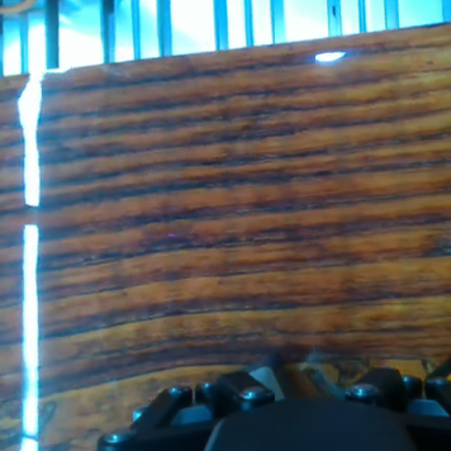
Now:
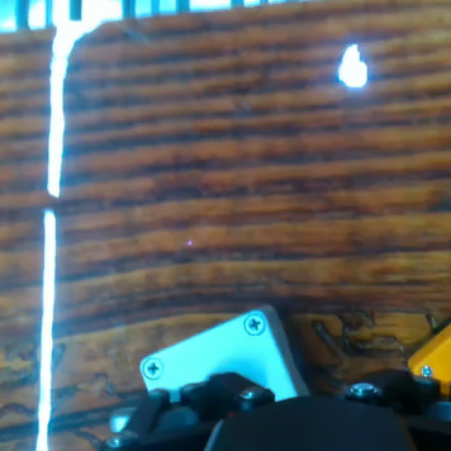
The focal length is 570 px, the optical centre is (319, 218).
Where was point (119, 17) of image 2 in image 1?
[99, 62]
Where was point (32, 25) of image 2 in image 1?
[7, 73]
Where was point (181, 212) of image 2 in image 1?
[171, 263]
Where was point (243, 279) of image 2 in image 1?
[237, 330]
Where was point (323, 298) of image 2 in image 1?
[319, 347]
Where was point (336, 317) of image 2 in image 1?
[331, 365]
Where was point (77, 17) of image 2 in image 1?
[55, 65]
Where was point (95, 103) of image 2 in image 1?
[76, 153]
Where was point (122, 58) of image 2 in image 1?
[104, 106]
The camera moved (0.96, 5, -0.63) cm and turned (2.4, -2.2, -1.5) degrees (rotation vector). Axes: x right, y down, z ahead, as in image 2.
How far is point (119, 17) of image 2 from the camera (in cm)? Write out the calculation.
Match in image 1: (99, 62)
Lens distortion: small
Without the rotation = (99, 62) rotated by (-2.4, 2.2, 1.5) degrees = (130, 84)
Shift in y = 84 − 17 = 67 px
Pixels from centre = 84 − 218 = -134 px
Depth = (focal length × move down − pixels from centre × move ahead) / shift = (570 × 5 − (-134) × (-0.63)) / 67 = (2850 − 84.42) / 67 = 2765.58 / 67 = 41.3 cm
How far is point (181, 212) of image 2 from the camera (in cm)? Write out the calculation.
Match in image 1: (171, 263)
Lens distortion: small
Without the rotation = (171, 263) rotated by (-2.4, 2.2, 1.5) degrees = (192, 283)
Shift in y = 283 − 212 = 71 px
Pixels from centre = 283 − 218 = 65 px
Depth = (focal length × move down − pixels from centre × move ahead) / shift = (570 × 5 − 65 × (-0.63)) / 71 = (2850 − (-40.95)) / 71 = 2890.95 / 71 = 40.7 cm
